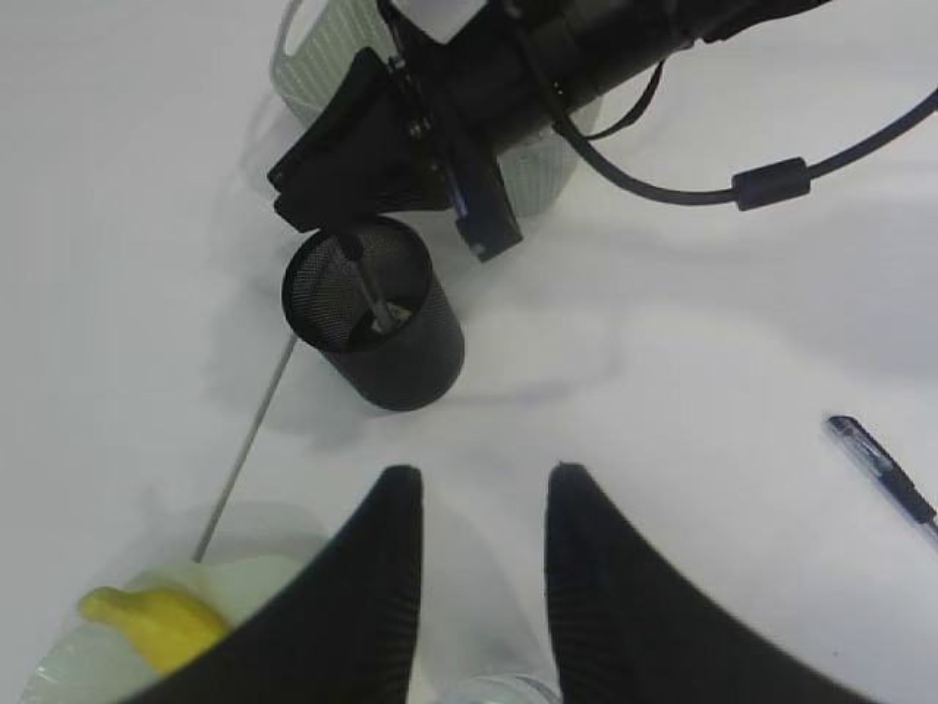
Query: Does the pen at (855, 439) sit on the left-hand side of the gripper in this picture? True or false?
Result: false
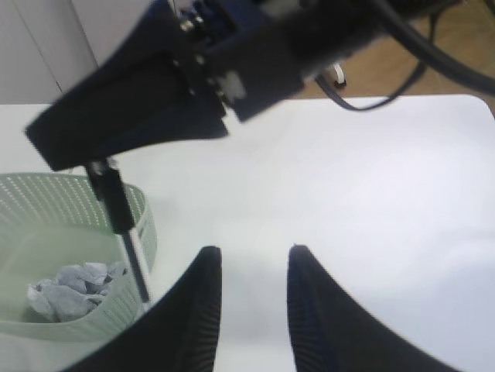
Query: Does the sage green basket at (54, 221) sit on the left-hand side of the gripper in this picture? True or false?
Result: true
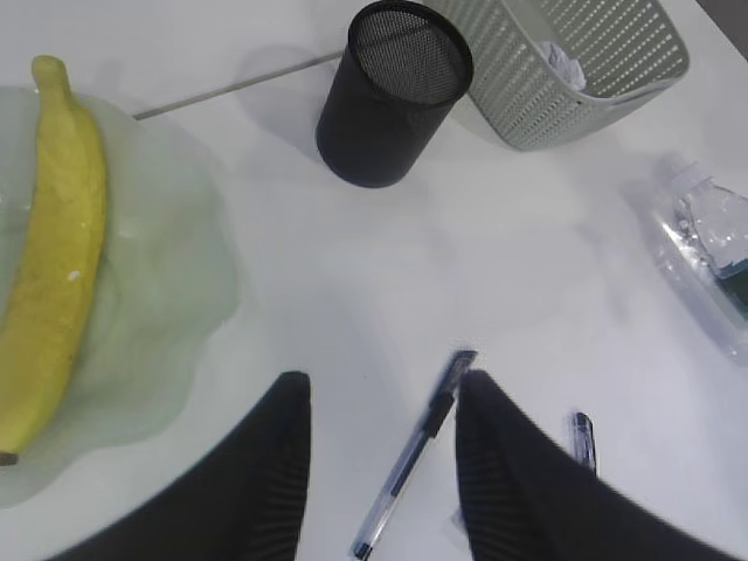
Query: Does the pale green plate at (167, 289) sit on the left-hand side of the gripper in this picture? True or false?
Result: true
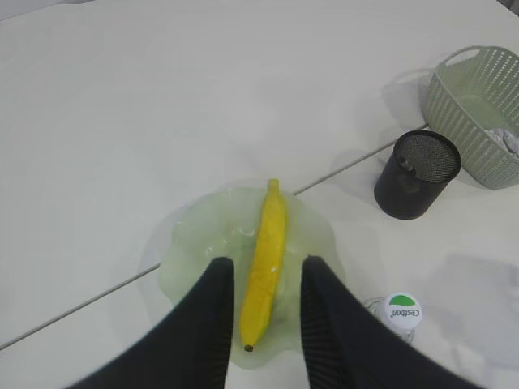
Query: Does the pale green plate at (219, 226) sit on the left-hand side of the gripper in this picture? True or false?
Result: true
